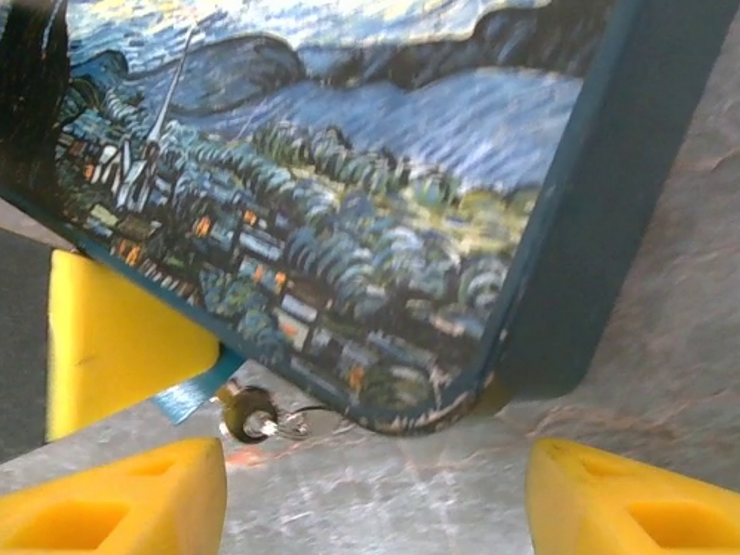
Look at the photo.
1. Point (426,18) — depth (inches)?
3.2
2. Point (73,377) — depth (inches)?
4.2
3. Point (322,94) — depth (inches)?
3.5
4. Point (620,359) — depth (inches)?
5.1
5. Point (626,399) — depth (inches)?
5.0
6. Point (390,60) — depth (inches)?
3.3
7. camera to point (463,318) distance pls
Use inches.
2.9
